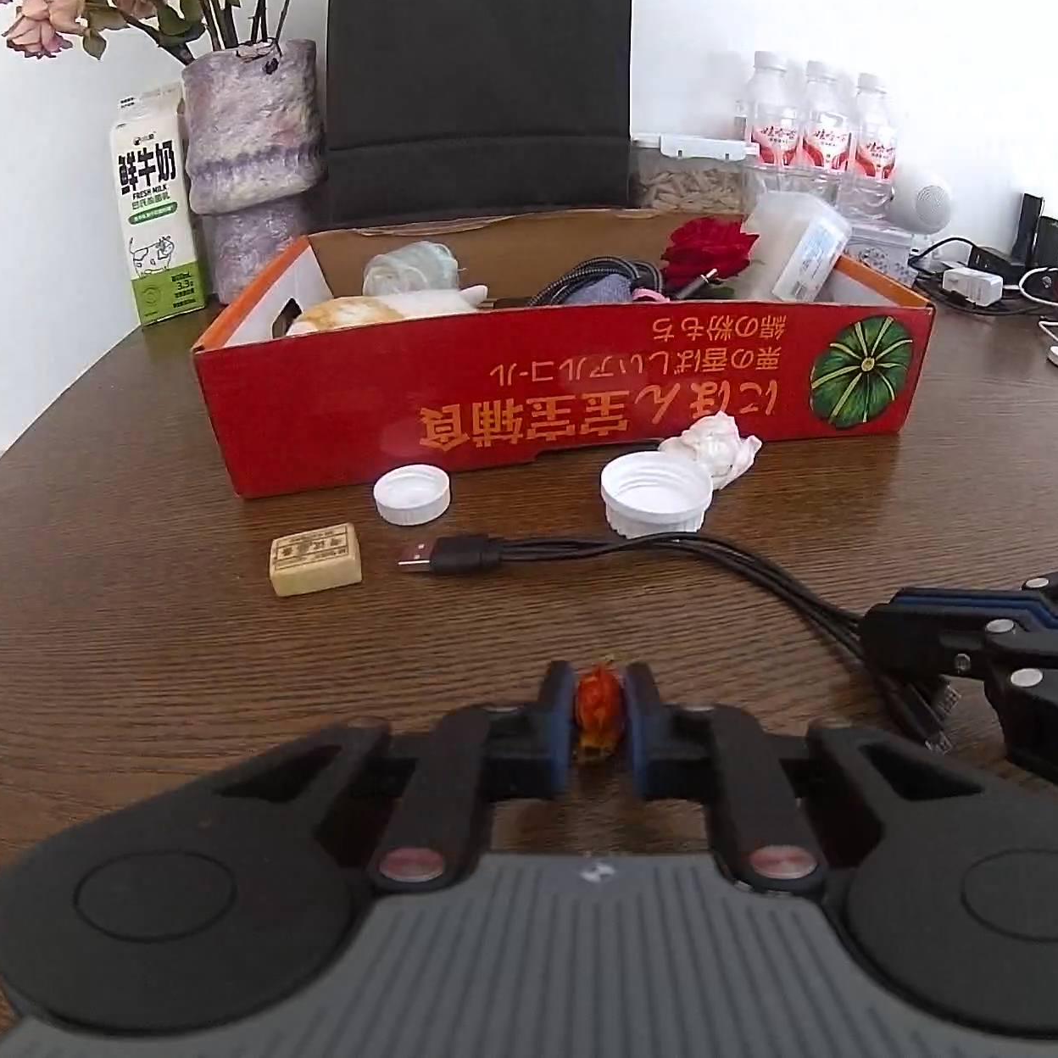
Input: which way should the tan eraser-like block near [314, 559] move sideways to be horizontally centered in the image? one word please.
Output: right
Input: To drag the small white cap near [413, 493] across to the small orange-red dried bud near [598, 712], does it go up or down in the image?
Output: down
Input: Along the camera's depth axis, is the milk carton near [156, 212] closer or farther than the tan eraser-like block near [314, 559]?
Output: farther
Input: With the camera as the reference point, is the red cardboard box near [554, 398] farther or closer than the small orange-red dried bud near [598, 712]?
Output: farther
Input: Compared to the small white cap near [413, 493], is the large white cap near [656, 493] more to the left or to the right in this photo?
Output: right
